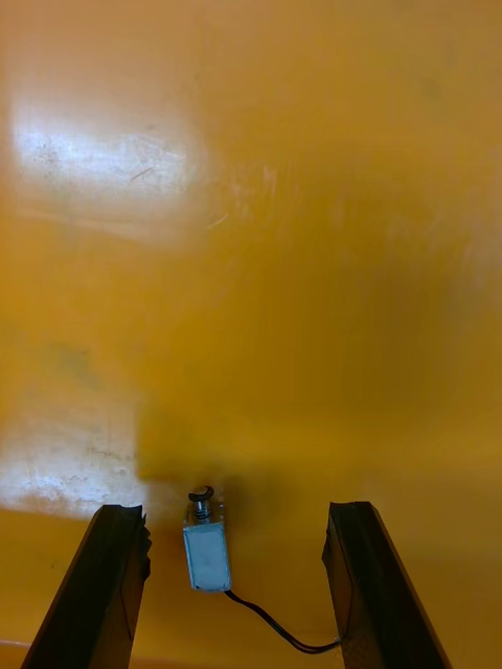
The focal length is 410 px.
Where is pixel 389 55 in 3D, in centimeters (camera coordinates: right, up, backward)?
(3.3, 6.0, -9.0)

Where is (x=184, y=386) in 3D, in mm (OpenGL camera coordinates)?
(-15, -16, -108)

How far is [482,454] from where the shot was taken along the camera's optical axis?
11.4 centimetres

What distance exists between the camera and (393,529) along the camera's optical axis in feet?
0.394

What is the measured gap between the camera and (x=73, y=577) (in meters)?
0.079

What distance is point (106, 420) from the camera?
11.0 centimetres

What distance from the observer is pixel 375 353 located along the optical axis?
0.107 metres

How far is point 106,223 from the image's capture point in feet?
0.322

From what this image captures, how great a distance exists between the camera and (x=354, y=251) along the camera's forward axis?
100 millimetres

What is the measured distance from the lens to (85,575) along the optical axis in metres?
0.079

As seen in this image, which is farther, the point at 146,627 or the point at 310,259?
the point at 146,627

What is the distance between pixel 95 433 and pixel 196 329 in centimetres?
4.0

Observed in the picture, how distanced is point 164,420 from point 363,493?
2.37 inches

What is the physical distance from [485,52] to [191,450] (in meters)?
0.119

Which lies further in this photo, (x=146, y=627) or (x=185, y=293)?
(x=146, y=627)

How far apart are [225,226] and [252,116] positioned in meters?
0.025

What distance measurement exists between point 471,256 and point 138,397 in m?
0.092

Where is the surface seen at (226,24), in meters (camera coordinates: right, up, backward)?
(-0.003, 0.065, -0.088)

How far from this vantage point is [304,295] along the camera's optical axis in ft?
0.338

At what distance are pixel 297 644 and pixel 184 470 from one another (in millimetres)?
72
